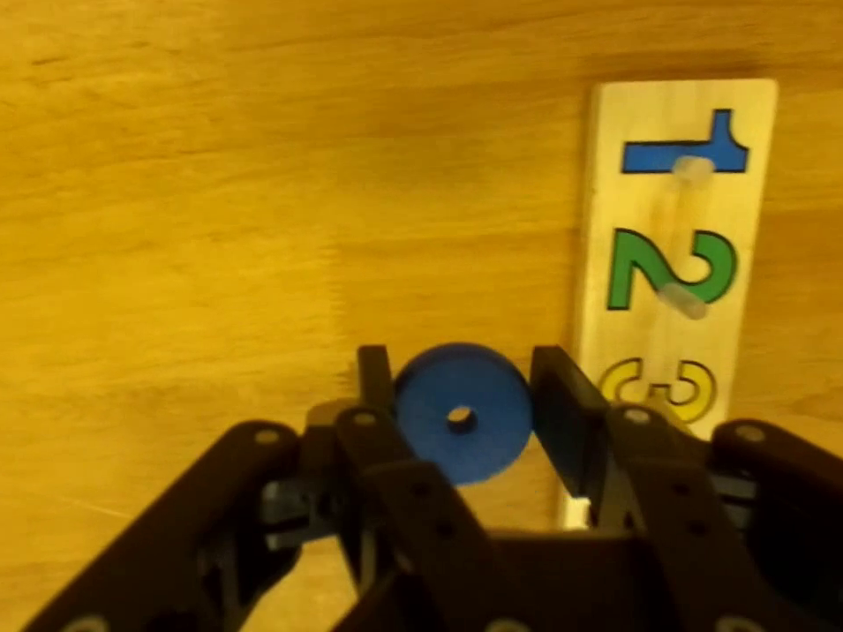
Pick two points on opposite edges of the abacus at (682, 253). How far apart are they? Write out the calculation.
Actual span ≈ 5.4 cm
Opposite edges: (584, 245), (753, 259)
Apparent span = √((753 - 584)² + (259 - 245)²) = 170 px
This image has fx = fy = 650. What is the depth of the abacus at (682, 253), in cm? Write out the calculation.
Distance from the camera = focal length × actual span / apparent span = 650 × 5.4 / 170 = 20.6 cm
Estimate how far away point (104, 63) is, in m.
0.211
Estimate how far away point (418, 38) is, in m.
0.205
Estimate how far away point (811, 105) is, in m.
0.206
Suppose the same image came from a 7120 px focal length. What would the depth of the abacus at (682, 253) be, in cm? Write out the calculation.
Distance from the camera = focal length × actual span / apparent span = 7120 × 5.4 / 170 = 226.2 cm
